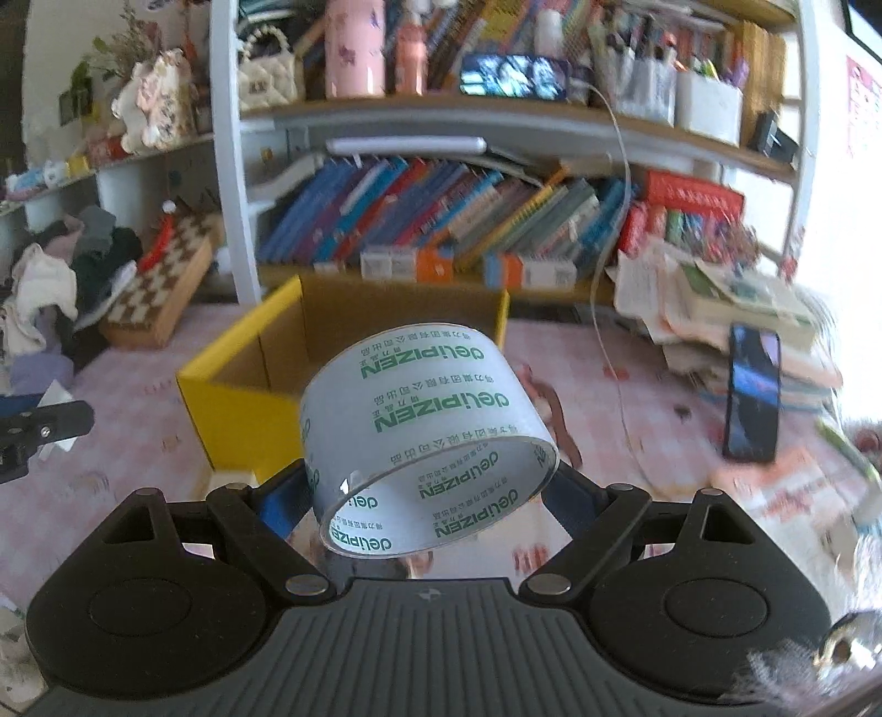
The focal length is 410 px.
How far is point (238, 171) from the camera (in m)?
0.546
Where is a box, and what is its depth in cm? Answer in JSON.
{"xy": [234, 409], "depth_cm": 26.7}
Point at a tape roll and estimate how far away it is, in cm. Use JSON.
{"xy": [424, 437], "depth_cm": 9.1}
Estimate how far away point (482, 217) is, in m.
0.634
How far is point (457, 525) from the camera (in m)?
0.135
